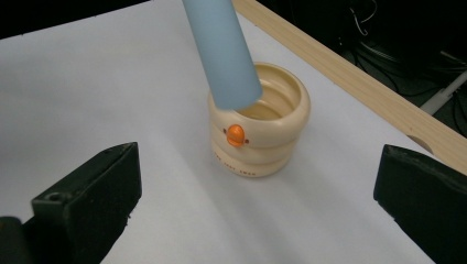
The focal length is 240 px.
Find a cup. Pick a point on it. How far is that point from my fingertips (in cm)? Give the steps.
Where the fingertips would meet: at (252, 145), depth ≈ 11.2 cm
Cup: at (254, 131), depth ≈ 21.1 cm
Forward = object depth − fingertip depth = 21.1 − 11.2 = 9.9 cm
Right of the fingertips ≈ 1.0 cm
Down from the fingertips ≈ -0.7 cm
Total distance = √(forward² + right² + down²) = √(9.9² + 1.0² + (-0.7)²) = 10.0 cm
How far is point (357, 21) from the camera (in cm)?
139.7
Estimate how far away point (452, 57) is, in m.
1.25
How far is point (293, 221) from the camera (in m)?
0.26
